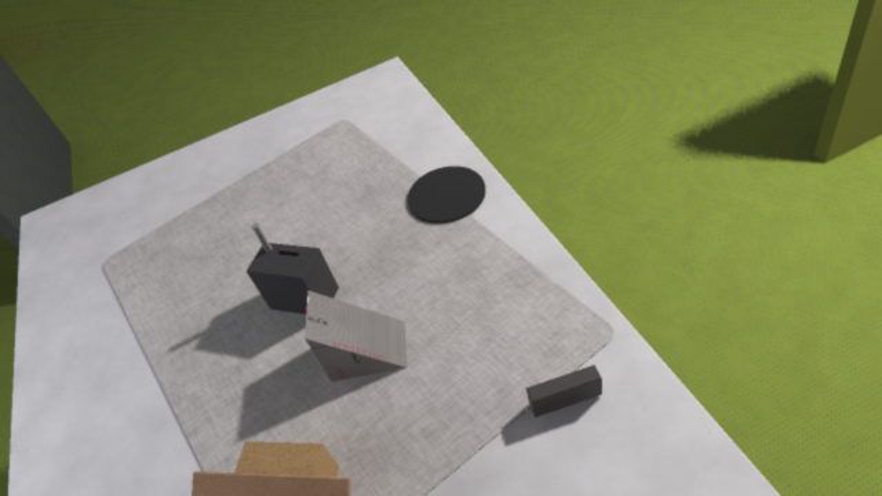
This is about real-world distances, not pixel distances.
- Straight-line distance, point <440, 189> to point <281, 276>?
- Approx. 229 mm
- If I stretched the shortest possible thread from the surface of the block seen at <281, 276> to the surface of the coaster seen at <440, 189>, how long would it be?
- Approx. 126 mm
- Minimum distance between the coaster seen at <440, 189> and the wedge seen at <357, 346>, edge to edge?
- Approx. 138 mm
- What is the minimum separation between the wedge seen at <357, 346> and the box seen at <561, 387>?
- Approx. 124 mm
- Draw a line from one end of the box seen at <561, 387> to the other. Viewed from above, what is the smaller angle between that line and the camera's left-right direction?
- Approx. 15°
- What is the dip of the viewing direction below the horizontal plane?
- Approx. 46°
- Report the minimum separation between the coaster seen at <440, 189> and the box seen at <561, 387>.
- Approx. 249 mm
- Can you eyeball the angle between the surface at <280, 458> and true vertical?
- Approx. 90°
